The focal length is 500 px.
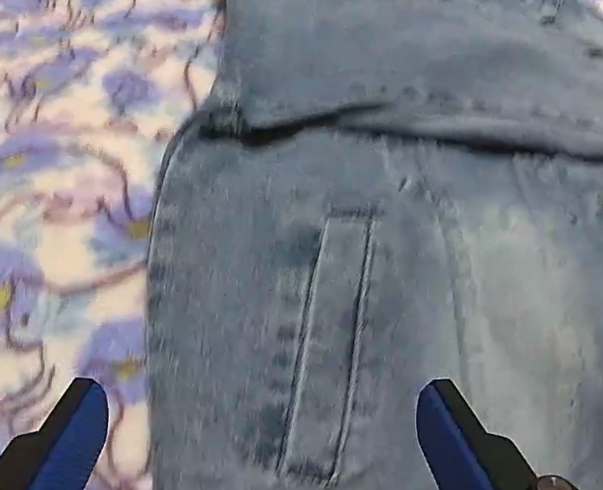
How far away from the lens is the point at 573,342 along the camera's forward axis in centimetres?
21.9

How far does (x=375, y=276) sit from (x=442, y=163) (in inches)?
3.74

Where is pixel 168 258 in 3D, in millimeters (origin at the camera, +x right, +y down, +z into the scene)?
(-62, 6, 229)

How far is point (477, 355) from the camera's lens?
0.214m

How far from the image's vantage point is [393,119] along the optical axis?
296mm

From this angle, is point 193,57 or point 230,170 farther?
point 193,57

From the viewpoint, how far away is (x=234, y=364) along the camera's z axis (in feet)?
0.680

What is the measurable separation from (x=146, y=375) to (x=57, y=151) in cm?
14.9

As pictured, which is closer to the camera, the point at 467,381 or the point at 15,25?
the point at 467,381

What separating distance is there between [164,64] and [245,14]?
74mm

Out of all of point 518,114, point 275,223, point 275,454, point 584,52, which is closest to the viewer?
point 275,454

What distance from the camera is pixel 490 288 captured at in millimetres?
230

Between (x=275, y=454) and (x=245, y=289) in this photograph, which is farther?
(x=245, y=289)

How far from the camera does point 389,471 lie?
188mm

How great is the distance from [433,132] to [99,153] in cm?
20.1

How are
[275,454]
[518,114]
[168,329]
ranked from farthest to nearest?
[518,114] > [168,329] > [275,454]

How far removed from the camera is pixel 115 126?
28.4cm

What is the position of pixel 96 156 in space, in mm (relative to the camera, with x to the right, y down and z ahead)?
(-117, -52, 266)

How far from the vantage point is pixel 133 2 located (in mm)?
379

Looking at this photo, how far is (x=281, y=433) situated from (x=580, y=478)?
0.146 metres

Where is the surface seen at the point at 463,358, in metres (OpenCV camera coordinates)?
(0.074, 0.051, 0.214)

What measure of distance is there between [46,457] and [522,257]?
9.24 inches

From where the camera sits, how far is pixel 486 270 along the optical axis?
235 millimetres
